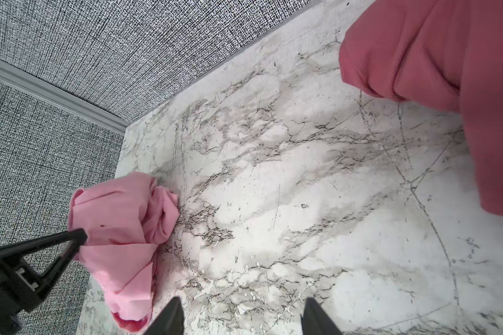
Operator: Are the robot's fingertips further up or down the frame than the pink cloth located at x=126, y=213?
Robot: Down.
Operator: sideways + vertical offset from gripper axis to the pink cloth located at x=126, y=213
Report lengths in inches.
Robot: Left by 7.0 inches, then down by 3.9 inches.
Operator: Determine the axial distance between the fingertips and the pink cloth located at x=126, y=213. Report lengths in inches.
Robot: Approx. 8.9 inches.
